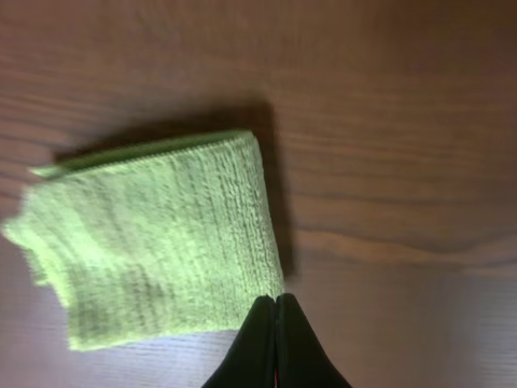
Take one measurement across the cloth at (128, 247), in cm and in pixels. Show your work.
Actual span ≈ 16.1 cm
Edges: (31, 265), (270, 221)
Apparent span = sqrt((270 - 31)^2 + (265 - 221)^2) = 243 px
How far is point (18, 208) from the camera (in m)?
0.24
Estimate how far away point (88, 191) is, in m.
0.19
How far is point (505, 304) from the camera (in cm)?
27.1
